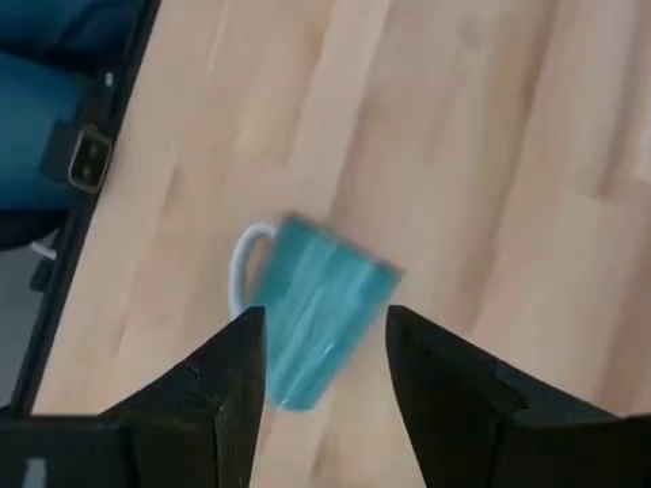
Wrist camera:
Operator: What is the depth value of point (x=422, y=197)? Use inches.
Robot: About 14.9 in.
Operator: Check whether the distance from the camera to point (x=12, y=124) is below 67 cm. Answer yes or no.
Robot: Yes.
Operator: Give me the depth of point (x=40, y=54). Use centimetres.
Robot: About 37.1 cm.
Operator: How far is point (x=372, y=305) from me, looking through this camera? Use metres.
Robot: About 0.288 m.
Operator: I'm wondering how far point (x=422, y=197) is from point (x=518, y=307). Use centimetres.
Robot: About 12.1 cm.
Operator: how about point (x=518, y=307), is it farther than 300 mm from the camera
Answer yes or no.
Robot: Yes.
